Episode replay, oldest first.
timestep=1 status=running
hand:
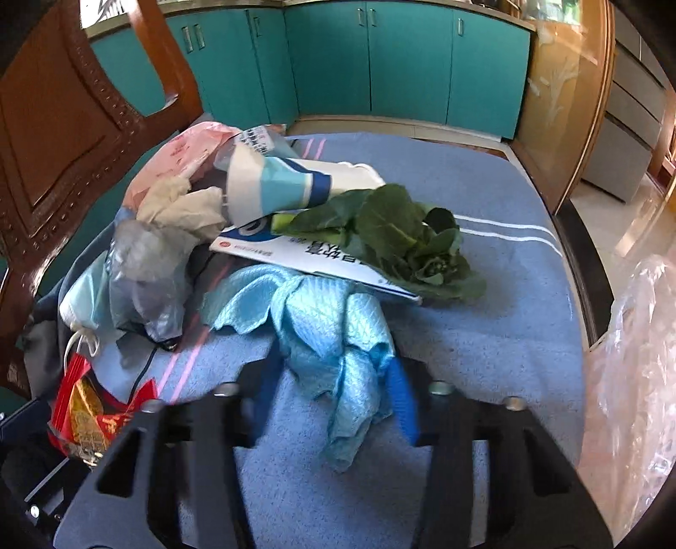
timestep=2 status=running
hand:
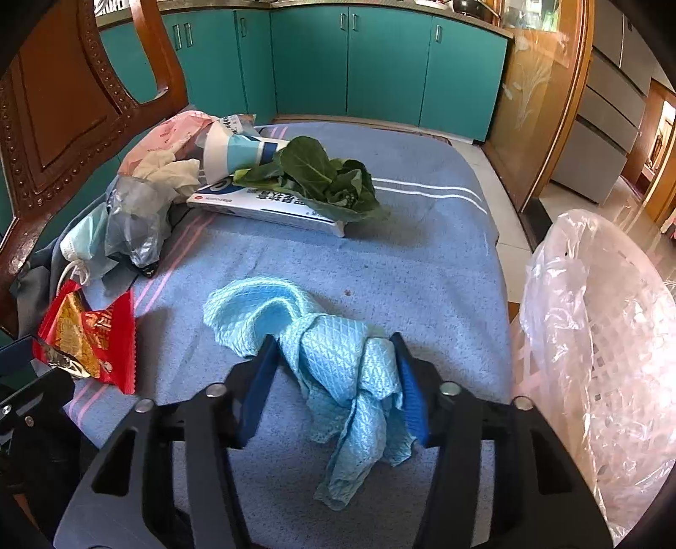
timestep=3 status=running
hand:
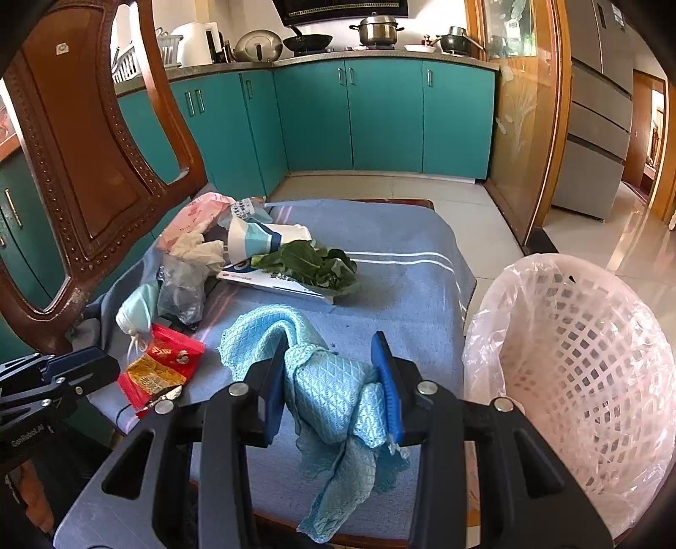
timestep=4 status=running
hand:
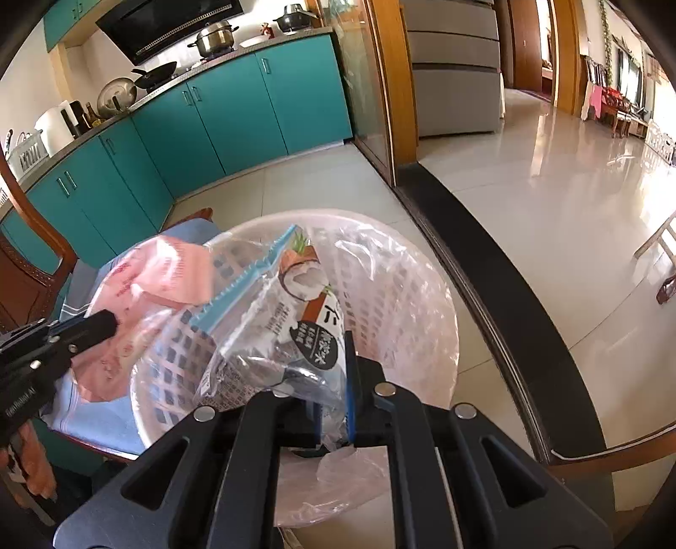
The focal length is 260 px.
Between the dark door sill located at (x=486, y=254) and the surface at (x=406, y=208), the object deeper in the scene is the surface at (x=406, y=208).
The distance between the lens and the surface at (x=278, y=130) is 54.0 inches.
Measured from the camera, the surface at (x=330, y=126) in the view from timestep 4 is 56.1 inches away.
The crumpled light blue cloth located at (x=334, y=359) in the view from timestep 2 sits 3.7 inches from the camera.
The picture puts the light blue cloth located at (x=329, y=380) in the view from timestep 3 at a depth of 3.6 inches.
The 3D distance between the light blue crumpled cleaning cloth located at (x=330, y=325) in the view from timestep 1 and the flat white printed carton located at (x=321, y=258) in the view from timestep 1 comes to 1.8 inches.
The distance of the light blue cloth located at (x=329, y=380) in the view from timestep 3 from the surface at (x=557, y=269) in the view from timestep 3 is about 9.8 inches.
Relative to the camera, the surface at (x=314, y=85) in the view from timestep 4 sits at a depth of 47.5 inches.
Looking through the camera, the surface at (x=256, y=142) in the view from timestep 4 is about 55.1 inches away.
